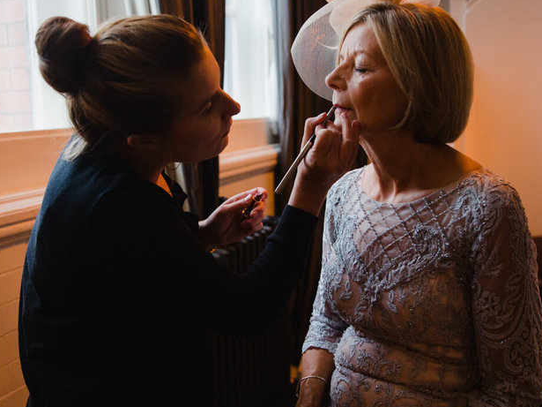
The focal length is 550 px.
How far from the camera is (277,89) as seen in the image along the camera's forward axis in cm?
282

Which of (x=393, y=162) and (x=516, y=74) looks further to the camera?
(x=516, y=74)

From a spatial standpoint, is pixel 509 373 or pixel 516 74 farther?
pixel 516 74

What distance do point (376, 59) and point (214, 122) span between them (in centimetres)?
41

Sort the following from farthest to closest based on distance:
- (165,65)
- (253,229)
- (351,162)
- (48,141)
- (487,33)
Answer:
1. (487,33)
2. (48,141)
3. (253,229)
4. (351,162)
5. (165,65)

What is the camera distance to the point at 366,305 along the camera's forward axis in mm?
1159

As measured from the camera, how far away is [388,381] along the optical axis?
3.71 feet

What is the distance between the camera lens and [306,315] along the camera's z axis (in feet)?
9.56

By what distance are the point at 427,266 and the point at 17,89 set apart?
136 centimetres

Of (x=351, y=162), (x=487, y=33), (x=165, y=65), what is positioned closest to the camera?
(x=165, y=65)

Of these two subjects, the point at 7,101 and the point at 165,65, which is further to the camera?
the point at 7,101

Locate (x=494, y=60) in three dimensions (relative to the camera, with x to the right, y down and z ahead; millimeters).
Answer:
(1208, -771, 2948)

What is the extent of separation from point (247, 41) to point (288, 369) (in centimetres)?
173

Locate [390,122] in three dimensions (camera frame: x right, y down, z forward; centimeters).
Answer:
(26, -17, 116)

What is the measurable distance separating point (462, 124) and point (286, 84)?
163 centimetres

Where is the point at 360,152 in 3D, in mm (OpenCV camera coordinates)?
(514, -295, 3151)

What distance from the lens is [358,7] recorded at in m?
1.23

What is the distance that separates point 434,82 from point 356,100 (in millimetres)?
164

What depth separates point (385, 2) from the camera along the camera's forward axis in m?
1.20

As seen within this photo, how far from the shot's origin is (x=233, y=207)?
4.13 ft

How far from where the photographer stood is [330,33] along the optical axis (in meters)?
1.39

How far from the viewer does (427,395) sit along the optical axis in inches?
43.3

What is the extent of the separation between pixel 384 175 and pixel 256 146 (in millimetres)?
1620
